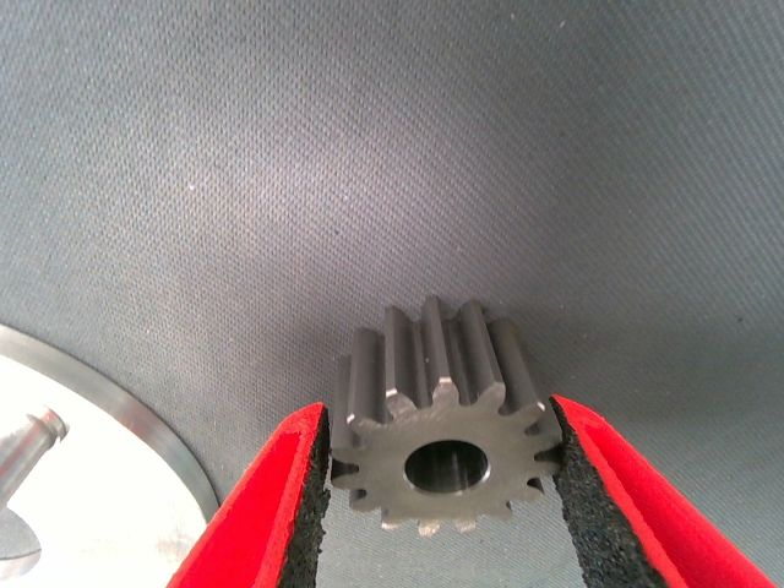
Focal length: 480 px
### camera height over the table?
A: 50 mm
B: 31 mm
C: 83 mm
C

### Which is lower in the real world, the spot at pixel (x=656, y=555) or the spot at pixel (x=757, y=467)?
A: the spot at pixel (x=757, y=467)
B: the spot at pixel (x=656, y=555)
A

